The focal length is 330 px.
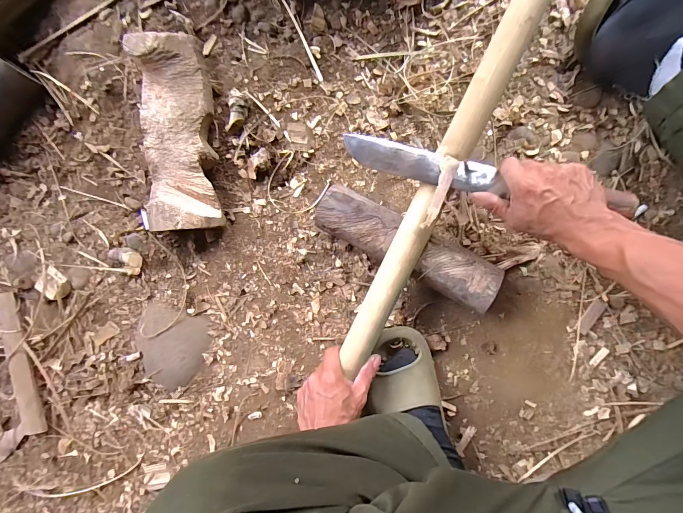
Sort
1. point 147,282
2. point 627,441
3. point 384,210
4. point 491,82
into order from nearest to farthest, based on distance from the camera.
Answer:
point 627,441, point 491,82, point 384,210, point 147,282

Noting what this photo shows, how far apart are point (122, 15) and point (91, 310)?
48.9cm

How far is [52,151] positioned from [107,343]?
1.126ft

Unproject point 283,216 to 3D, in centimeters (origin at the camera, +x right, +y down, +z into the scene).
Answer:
(-9.4, -6.5, 54.6)

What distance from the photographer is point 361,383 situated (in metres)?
0.442

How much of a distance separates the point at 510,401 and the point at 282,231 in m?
0.438

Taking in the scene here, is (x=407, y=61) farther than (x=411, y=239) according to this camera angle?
Yes

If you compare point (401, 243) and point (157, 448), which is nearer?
point (401, 243)

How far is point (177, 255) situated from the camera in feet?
1.847

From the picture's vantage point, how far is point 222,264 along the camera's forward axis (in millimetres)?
561

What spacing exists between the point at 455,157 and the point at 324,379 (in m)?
0.326

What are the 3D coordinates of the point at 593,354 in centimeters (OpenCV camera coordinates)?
(36.7, 14.3, 48.5)

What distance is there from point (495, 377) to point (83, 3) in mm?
898

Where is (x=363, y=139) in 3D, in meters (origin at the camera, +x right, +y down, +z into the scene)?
(0.028, -0.149, 0.426)

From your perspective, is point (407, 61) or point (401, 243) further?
point (407, 61)

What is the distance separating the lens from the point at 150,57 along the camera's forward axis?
1.594ft

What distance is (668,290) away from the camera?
0.276 meters

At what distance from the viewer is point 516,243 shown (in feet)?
1.574

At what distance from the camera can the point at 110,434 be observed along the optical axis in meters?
0.577

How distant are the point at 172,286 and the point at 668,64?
73.4cm

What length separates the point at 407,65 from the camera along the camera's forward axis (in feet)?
1.650

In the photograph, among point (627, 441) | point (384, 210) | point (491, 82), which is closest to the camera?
point (627, 441)

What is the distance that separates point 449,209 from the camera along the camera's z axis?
1.615 feet
